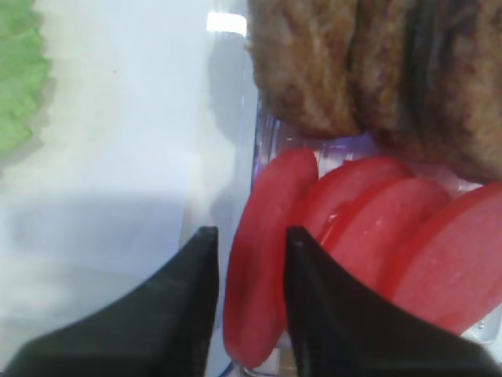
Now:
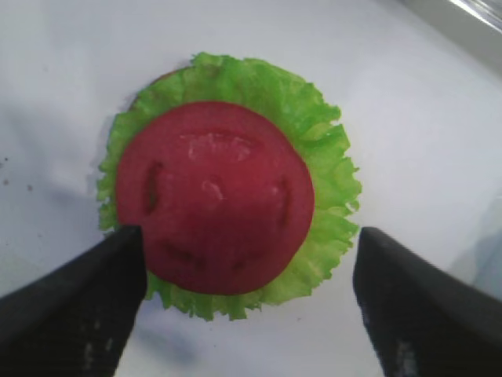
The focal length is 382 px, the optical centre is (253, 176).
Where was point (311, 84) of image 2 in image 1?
out of view
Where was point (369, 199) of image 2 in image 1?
[85, 16]
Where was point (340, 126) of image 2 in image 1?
out of view
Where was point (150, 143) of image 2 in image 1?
out of view
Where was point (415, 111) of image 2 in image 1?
out of view
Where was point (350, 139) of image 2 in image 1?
out of view
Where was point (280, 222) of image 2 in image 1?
out of view
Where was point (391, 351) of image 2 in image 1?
on the gripper
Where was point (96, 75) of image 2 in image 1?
out of view
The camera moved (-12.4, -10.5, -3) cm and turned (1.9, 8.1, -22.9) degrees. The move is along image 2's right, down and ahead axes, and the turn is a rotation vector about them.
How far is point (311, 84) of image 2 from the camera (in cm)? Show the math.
Same point in image 1: out of view, so can't triangulate
Estimated depth ≈ 17.0 cm
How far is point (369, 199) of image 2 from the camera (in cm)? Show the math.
Same point in image 1: (85, 16)
Lens distortion: small
Corrected for the turn = (85, 16) rotated by (-1.9, -8.1, 22.9) degrees = (100, -45)
Shift in x = 100 - 369 = -269 px
Pixels from centre = 100 - 253 = -153 px
Depth = (focal length * move right - pixels from centre * move ahead) / shift = (382 * (-12.4) - (-153) * (-3)) / (-269) = (-4736.8 - 459) / (-269) = -5195.8 / (-269) = 19.3 cm
